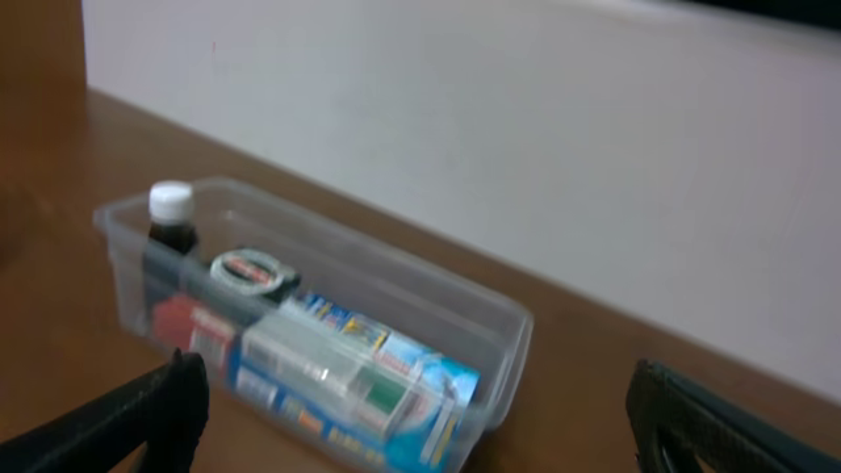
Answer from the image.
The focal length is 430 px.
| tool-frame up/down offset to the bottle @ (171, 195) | down 3.4 cm |
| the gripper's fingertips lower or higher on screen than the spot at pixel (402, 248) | lower |
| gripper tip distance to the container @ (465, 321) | 26.0 cm |
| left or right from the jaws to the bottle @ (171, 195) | left |
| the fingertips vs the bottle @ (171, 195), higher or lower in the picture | lower |
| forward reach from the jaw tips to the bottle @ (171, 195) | 23.0 cm |
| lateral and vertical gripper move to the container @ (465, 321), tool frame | right 3.9 cm, down 13.8 cm |
